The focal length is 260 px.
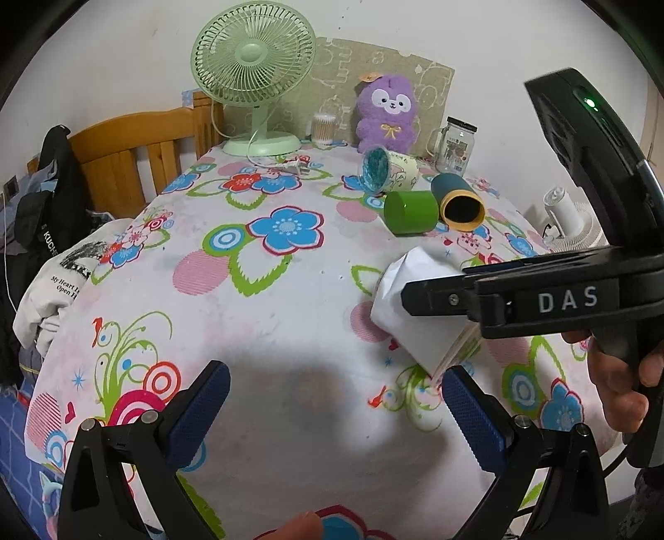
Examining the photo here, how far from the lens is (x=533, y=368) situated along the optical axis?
6.94 inches

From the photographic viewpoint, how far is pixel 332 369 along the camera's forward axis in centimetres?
16.4

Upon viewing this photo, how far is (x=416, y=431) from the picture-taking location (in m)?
0.137

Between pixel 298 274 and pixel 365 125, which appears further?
pixel 365 125

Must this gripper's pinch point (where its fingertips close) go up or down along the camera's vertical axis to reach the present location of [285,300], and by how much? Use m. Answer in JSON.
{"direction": "up", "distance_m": 0.027}

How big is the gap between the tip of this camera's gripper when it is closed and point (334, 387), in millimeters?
36

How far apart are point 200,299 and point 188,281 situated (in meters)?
0.027

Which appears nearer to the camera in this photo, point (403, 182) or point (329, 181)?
point (403, 182)

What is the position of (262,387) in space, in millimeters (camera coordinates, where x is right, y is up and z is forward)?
(-45, -61, 148)

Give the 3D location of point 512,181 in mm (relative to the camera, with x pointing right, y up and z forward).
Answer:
(587, 359, 633)

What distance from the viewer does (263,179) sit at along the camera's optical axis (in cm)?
35.5

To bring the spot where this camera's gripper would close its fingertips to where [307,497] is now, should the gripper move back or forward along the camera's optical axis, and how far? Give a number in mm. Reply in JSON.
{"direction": "back", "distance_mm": 26}

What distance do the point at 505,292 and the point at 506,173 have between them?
0.815 meters

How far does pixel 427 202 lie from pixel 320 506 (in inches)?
11.40

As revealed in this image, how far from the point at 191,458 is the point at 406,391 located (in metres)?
0.136

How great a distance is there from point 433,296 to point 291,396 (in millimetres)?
102

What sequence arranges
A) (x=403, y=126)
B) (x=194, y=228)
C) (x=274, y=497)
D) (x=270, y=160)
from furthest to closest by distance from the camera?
(x=403, y=126)
(x=270, y=160)
(x=194, y=228)
(x=274, y=497)

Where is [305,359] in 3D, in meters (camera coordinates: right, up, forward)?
(-0.019, -0.046, 0.166)

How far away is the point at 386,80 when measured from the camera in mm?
435

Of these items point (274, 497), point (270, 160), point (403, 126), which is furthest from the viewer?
point (403, 126)

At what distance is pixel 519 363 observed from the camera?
7.06 inches

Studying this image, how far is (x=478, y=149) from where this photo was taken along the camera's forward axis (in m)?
0.572

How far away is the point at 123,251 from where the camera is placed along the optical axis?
21.2cm

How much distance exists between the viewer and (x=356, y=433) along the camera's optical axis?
0.134 meters

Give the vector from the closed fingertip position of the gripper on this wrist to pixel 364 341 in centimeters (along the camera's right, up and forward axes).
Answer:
(2.2, -0.2, 5.2)

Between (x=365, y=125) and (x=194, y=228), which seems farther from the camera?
(x=365, y=125)

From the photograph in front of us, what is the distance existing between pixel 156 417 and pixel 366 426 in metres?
0.117
